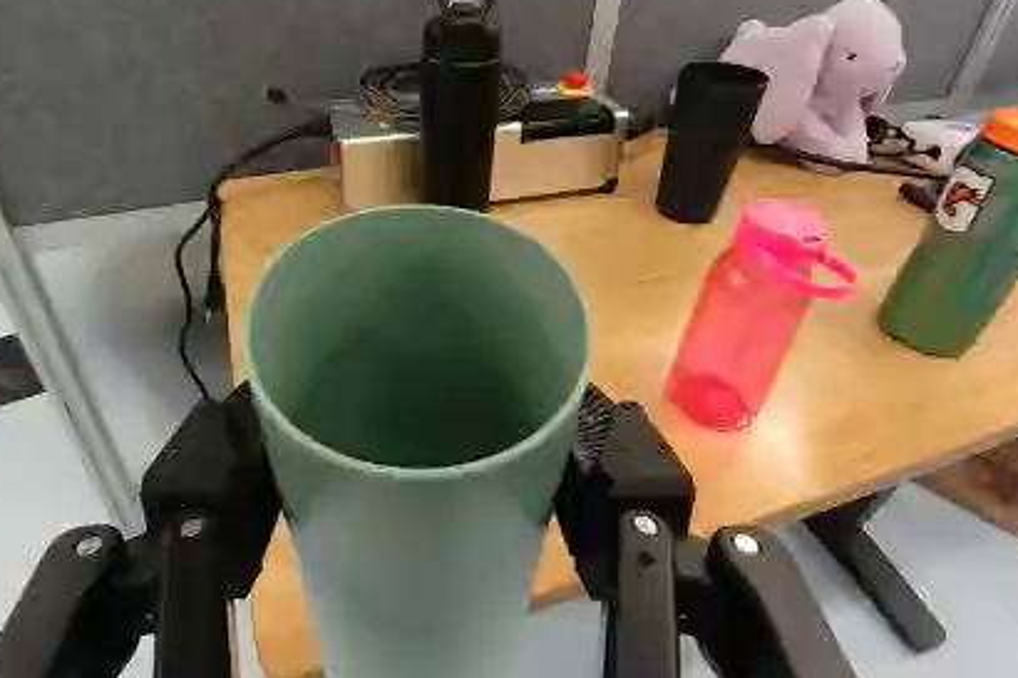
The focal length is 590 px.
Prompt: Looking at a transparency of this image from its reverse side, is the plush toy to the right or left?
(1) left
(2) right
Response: (1)

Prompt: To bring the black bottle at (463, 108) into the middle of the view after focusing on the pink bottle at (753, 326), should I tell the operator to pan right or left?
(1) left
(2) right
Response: (1)

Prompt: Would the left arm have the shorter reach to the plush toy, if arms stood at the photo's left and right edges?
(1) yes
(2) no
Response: (2)

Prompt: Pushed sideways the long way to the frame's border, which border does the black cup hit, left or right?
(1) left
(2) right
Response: (1)

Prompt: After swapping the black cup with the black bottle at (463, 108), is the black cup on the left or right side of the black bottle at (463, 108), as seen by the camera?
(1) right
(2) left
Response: (2)

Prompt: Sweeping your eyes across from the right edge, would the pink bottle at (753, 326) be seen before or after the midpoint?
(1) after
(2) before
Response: (2)

